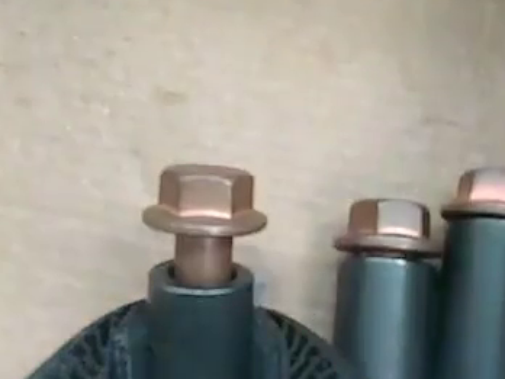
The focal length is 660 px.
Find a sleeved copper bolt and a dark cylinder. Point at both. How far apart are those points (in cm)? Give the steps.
Sleeved copper bolt: at (203, 205), depth ~ 10.8 cm
Dark cylinder: at (200, 328), depth ~ 10.9 cm
Offset in the image plane ~ 2.0 cm
Depth offset = 10.9 - 10.8 = 0.1 cm
Total distance = sqrt(offset in the image plane**2 + depth offset**2) = sqrt(2.0**2 + 0.1**2) = 2.0 cm
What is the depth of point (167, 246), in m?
0.15
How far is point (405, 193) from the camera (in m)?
0.15
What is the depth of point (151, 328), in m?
0.11
